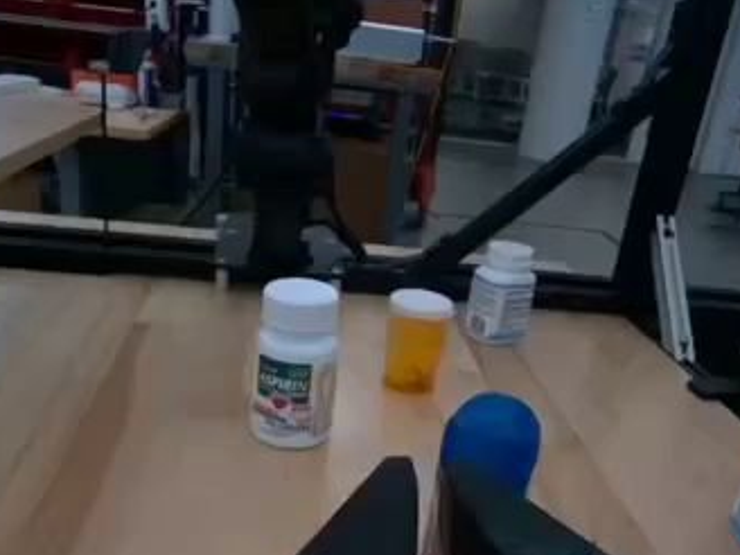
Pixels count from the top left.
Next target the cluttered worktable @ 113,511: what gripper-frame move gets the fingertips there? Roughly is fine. 14 centimetres left / 14 centimetres down / 22 centimetres forward
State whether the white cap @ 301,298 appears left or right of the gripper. left
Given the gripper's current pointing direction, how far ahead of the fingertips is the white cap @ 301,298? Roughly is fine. about 30 centimetres
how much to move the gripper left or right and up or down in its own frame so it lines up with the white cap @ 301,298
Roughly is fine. 5 centimetres left / 5 centimetres down
